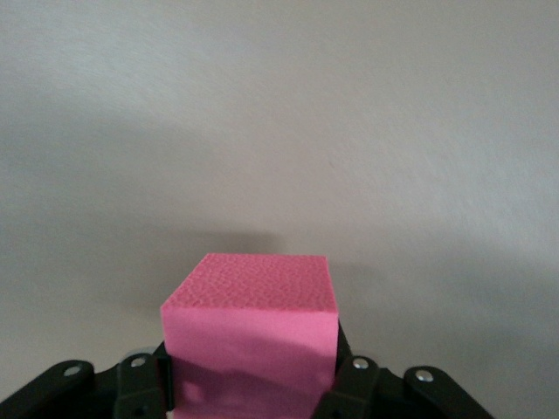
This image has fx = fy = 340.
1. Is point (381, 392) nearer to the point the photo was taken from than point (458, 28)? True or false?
True.
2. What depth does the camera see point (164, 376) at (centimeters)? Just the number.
11.7
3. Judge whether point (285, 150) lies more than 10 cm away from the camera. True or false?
True.
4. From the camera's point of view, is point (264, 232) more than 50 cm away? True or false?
False.
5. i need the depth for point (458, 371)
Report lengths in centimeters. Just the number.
22.9
